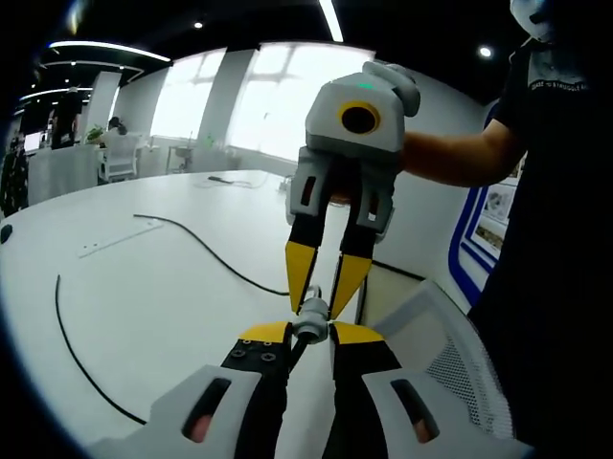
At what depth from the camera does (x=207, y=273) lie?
15.01 inches

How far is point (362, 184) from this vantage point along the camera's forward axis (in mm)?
157

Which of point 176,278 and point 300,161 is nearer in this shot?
point 300,161

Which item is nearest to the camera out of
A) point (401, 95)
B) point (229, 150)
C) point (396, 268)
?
point (401, 95)

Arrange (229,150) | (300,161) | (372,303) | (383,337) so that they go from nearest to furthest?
(300,161), (383,337), (372,303), (229,150)

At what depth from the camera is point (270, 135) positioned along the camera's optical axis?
2.54 meters

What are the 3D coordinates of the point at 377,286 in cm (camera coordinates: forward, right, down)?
(208.8, 74.3, 59.7)

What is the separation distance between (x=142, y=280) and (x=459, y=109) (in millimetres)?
3060

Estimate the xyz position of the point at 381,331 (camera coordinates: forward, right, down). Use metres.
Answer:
(0.310, 0.125, 0.174)

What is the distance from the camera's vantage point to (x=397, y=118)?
0.373ft

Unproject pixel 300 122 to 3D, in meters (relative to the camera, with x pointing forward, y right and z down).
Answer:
(2.375, -0.130, -1.427)

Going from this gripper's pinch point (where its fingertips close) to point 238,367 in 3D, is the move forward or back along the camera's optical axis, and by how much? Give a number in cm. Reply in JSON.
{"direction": "back", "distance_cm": 5.3}

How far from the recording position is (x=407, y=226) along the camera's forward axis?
7.558ft

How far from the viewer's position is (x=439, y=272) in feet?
6.92

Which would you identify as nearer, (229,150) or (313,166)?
(313,166)

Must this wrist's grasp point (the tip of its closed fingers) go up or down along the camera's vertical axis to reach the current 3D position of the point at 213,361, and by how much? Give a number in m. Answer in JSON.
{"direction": "down", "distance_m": 0.118}

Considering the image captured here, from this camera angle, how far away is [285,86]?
2280 mm

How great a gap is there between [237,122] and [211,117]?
531 mm

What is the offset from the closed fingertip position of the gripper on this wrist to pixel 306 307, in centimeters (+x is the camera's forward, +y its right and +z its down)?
(1.0, -0.6, -1.0)

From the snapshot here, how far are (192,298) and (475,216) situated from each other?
2.20 metres

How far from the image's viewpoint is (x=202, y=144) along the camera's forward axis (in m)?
2.78

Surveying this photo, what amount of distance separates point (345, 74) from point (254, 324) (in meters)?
2.84

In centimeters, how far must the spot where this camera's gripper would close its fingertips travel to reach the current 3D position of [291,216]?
8.2

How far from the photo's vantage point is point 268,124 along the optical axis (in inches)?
98.64

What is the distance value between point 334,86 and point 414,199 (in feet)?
8.02

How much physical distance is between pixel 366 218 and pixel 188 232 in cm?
52.4

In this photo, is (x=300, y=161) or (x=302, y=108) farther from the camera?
(x=302, y=108)
